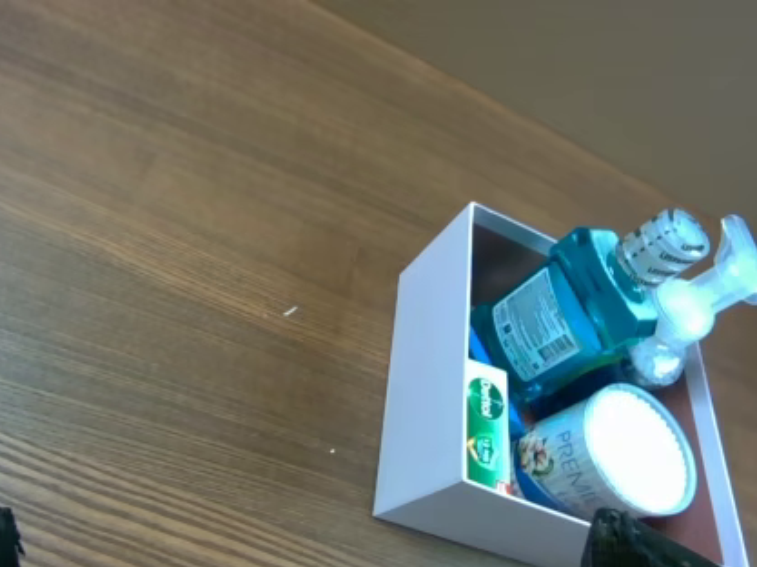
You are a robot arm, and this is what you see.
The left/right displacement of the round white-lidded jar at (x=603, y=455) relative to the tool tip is 17.4 cm right.
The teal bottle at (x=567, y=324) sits 30.8 cm from the gripper's fingertips.
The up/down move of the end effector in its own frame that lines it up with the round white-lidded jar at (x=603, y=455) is 14.3 cm down.
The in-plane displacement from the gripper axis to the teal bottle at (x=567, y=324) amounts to 16.0 cm right and 8.2 cm down.
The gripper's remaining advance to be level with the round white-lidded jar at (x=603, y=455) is 20.3 cm.
